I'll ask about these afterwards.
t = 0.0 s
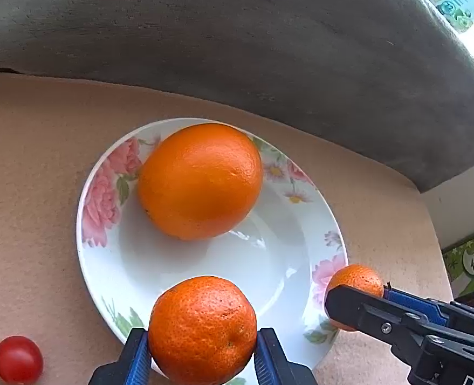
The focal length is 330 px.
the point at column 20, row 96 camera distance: 0.198 m.
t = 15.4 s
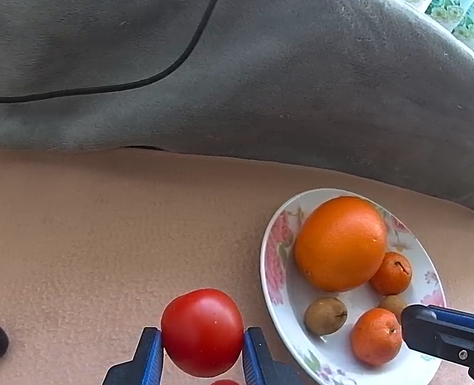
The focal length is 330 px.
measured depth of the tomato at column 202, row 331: 0.104 m.
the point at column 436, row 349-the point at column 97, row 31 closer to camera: The point at column 436, row 349.
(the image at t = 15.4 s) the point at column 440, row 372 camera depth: 0.228 m.
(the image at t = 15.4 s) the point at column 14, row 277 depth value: 0.177 m.
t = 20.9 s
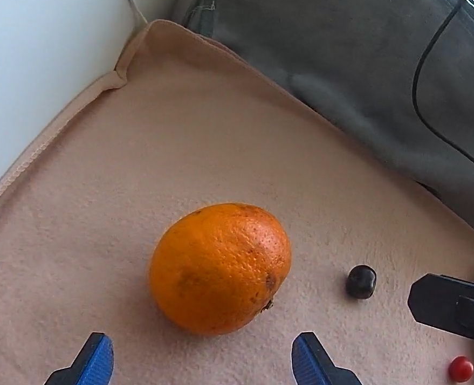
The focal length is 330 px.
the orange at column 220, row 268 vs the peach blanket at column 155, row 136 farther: The peach blanket.
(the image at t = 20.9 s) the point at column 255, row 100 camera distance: 0.307 m.
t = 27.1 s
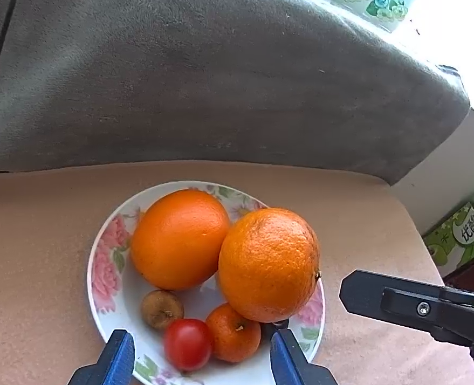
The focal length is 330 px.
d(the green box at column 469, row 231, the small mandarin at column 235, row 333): 0.711 m.
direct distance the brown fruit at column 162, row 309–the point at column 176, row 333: 0.022 m.
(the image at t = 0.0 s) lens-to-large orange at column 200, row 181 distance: 0.166 m.
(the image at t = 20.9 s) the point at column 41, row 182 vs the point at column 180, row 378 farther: The point at column 41, row 182.
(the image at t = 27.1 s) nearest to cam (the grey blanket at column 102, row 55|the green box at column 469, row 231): The grey blanket.
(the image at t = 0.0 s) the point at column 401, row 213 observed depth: 0.366 m.
